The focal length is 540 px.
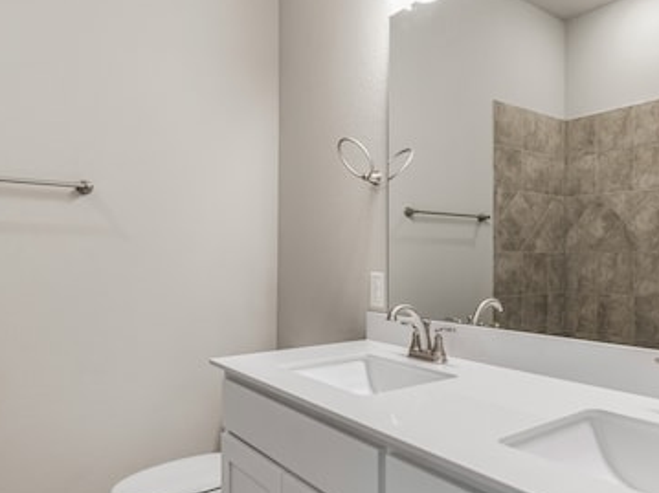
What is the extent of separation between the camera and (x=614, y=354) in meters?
1.06

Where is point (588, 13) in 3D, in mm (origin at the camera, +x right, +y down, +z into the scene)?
(597, -539, 1169)

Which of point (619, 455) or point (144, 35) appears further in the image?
point (144, 35)

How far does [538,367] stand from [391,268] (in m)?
0.66

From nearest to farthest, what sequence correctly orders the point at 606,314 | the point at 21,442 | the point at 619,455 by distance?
the point at 619,455 < the point at 606,314 < the point at 21,442

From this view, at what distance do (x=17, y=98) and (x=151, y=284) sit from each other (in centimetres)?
73

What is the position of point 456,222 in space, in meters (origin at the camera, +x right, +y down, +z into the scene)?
(0.38, -0.07, 1.58)

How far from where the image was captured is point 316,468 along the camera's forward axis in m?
1.07

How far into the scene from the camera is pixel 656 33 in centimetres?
104

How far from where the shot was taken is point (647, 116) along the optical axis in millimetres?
1049

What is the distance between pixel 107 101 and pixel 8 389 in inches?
39.9

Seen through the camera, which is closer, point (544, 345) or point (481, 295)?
point (544, 345)

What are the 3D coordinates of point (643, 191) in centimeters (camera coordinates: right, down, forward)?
(67, -12, 106)

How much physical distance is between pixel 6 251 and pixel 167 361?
2.09ft

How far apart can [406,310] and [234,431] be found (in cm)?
55

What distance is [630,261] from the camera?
3.52 feet

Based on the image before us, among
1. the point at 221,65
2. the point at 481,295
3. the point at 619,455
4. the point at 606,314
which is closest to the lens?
the point at 619,455

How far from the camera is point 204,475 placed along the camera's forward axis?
1.84 metres

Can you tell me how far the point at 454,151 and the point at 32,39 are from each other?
1426 mm

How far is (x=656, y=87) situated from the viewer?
104cm

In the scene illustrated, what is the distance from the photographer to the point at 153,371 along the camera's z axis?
217 cm

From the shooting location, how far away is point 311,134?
2211 mm

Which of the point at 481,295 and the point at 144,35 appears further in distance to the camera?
the point at 144,35
